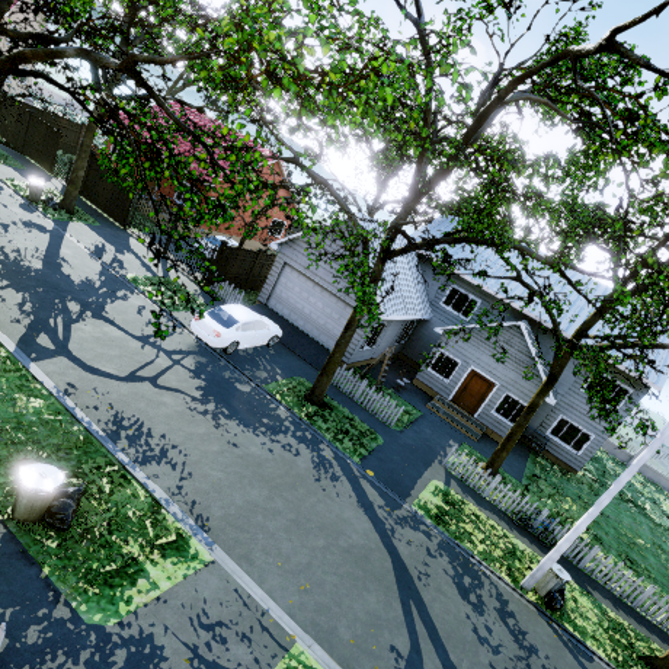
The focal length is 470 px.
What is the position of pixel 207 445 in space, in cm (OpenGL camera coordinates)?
(-349, -310, -1249)

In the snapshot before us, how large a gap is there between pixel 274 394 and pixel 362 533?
6578mm

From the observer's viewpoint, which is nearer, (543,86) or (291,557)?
(291,557)

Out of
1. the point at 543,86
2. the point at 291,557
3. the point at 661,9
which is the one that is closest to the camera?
the point at 661,9

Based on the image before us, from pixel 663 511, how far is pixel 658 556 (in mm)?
8460

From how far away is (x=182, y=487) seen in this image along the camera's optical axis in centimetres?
1062

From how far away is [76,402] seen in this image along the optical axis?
38.0 feet

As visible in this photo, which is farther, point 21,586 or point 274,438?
point 274,438

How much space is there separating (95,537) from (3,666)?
8.35 feet

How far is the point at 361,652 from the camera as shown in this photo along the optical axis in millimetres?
8842

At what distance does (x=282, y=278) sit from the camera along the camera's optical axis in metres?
23.8

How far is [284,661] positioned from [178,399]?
8.08m

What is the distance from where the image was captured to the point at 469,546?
1417cm

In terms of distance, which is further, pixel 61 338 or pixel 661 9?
pixel 61 338

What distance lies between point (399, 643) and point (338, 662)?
1746 mm

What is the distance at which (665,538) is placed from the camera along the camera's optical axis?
23421 millimetres

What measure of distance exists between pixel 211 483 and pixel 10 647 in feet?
17.7

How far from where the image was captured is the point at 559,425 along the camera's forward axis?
2549 cm

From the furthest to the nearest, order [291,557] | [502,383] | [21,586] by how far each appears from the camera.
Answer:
[502,383] > [291,557] > [21,586]

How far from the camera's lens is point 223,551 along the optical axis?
9508 millimetres

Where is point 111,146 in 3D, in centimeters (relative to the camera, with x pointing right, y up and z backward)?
(-1574, 1306, -3398)

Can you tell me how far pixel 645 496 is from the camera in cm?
2864

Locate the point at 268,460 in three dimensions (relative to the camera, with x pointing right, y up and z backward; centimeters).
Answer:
(-193, -371, -1325)
